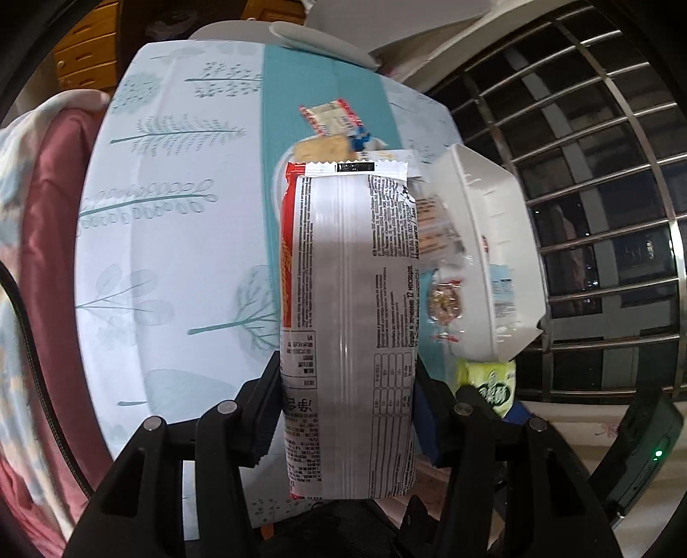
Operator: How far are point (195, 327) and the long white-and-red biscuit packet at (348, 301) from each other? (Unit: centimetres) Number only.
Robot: 17.9
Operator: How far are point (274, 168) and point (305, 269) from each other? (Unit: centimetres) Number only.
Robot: 22.1
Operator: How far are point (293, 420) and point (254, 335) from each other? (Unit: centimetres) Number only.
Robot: 15.7
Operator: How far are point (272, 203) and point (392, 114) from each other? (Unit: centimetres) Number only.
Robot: 30.1
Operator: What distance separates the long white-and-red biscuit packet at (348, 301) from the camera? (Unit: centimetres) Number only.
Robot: 9.9
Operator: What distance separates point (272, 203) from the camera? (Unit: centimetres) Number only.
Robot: 26.3
